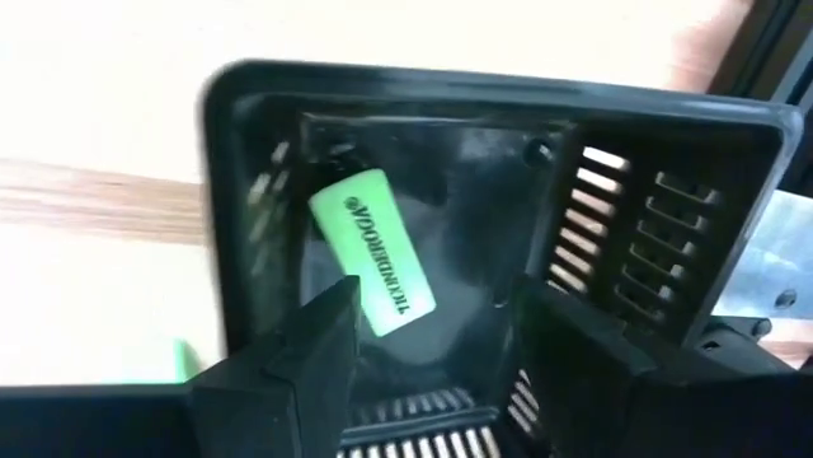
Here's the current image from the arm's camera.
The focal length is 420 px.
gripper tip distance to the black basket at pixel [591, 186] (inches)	2
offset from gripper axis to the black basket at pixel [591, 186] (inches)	right: 2 and up: 1
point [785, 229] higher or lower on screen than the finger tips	higher
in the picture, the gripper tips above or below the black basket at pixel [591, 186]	below
